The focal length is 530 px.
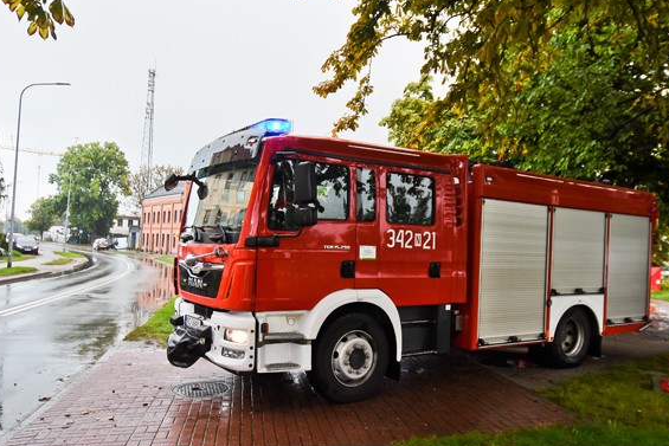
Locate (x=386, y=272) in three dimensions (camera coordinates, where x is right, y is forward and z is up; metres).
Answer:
(0.60, 5.95, -0.57)

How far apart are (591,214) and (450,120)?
22.4 feet

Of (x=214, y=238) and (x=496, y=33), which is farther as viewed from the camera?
(x=214, y=238)

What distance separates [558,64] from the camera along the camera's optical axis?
32.0 ft

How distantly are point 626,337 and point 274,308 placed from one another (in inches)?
367

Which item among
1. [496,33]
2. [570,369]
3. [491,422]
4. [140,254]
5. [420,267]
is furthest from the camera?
[140,254]

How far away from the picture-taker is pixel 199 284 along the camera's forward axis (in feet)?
19.4

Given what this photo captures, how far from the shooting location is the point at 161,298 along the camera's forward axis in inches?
685

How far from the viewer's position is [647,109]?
9.29 metres

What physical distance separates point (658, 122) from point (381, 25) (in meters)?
5.69

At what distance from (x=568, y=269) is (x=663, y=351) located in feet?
12.3

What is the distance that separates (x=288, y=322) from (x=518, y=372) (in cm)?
394

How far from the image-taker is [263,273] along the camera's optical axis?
208 inches

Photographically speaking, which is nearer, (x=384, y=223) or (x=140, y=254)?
(x=384, y=223)

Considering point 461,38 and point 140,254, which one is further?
point 140,254

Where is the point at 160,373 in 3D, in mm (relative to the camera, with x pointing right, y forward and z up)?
(-2331, 7132, -2029)

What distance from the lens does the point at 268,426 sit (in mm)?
5022

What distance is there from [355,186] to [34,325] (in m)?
8.67

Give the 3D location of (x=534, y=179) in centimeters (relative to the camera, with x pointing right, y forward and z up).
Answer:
(277, 712, 60)

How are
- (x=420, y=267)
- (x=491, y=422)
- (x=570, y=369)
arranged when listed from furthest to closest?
(x=570, y=369) > (x=420, y=267) > (x=491, y=422)

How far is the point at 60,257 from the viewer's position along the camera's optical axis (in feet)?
138

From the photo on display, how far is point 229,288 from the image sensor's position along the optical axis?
17.4ft

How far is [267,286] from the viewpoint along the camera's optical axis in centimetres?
531
